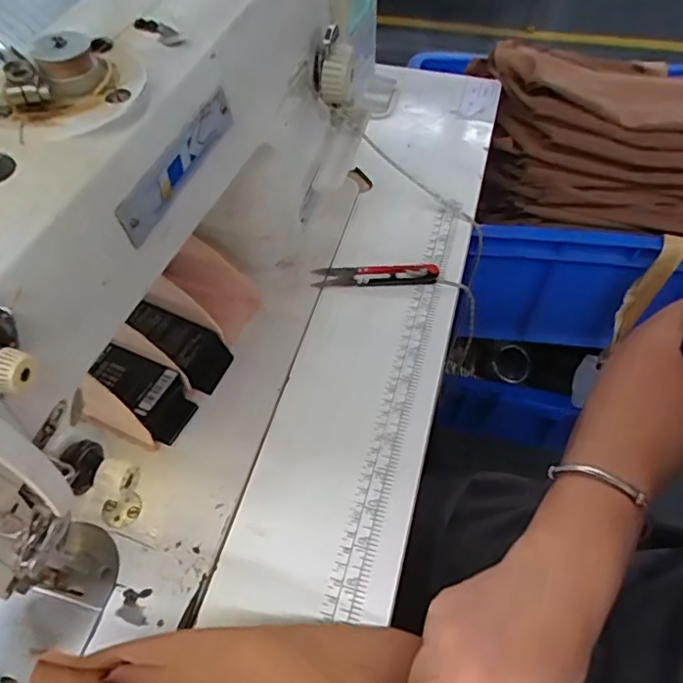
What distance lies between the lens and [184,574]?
1.155ft

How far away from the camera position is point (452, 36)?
2213 millimetres

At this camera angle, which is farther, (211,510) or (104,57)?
(211,510)

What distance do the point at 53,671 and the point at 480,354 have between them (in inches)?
28.89

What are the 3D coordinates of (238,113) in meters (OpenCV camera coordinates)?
(-0.059, -0.131, 0.329)

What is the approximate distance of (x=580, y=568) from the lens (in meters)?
0.306

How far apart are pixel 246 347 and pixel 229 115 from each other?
0.189m

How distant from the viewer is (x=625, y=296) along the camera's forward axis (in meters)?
0.648

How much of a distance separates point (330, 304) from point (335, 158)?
15.2 cm

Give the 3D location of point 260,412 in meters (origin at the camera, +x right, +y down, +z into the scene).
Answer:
(-0.059, 0.052, 0.419)

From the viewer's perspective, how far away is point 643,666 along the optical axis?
368 mm

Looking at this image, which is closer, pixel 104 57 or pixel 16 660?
pixel 104 57

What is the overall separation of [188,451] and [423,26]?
2210 mm

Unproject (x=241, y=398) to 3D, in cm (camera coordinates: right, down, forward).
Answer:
(-7.5, 4.3, 42.8)

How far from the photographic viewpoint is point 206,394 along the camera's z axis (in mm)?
424

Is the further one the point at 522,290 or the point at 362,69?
the point at 522,290

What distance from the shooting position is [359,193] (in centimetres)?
55.3

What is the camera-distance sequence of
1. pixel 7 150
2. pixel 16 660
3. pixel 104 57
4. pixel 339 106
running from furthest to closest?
pixel 339 106, pixel 16 660, pixel 104 57, pixel 7 150

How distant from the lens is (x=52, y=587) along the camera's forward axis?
347 millimetres

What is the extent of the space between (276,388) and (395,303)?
12.2 centimetres

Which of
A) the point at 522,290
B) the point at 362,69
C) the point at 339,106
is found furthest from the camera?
the point at 522,290

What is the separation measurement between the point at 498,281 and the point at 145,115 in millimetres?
500

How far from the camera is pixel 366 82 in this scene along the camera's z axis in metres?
0.628
